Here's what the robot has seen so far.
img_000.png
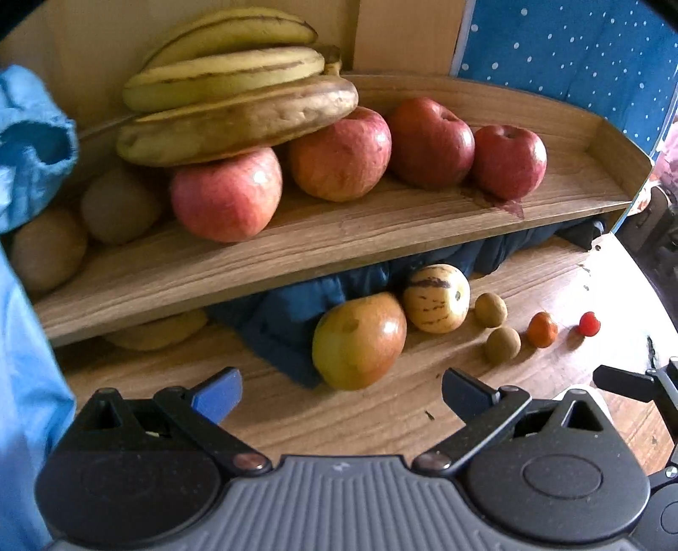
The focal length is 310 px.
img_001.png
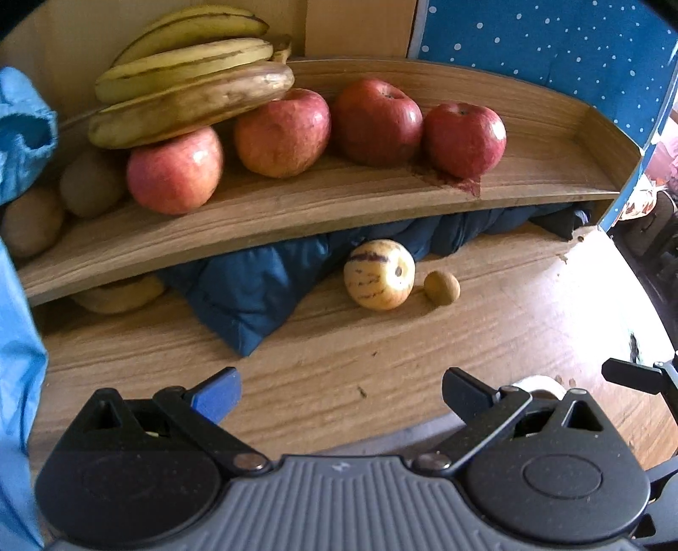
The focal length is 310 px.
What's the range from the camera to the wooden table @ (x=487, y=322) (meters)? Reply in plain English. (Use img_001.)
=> The z-distance from the camera to the wooden table @ (x=487, y=322) is 0.231 meters.
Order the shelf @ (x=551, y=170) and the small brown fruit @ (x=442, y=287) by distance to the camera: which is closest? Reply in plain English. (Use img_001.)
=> Of the shelf @ (x=551, y=170) and the small brown fruit @ (x=442, y=287), the lower depth value goes to the small brown fruit.
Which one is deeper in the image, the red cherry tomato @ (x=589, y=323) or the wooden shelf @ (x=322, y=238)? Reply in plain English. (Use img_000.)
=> Comparing how far the wooden shelf @ (x=322, y=238) and the red cherry tomato @ (x=589, y=323) are from the camera, the farther is the red cherry tomato.
